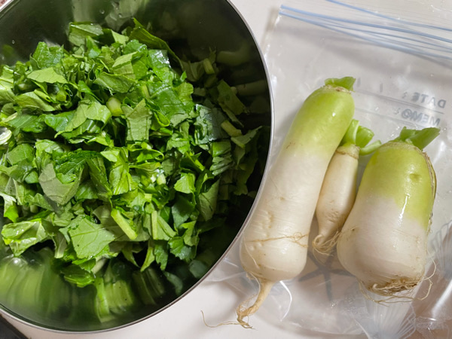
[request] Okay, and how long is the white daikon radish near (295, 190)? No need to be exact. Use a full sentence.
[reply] End to end, the white daikon radish near (295, 190) spans about 7 inches.
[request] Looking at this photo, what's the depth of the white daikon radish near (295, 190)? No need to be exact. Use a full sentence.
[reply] The white daikon radish near (295, 190) sits 12 inches from the camera.
